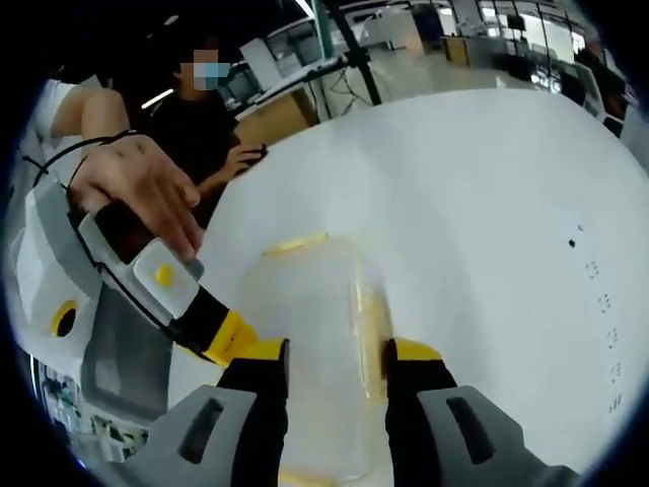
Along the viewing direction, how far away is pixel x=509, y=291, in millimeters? 141
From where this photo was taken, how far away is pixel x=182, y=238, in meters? 0.086
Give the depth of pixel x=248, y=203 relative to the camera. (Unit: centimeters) 39.3
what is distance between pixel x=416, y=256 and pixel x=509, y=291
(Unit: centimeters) 10.0
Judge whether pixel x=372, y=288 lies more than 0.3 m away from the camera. no
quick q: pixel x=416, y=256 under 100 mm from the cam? no
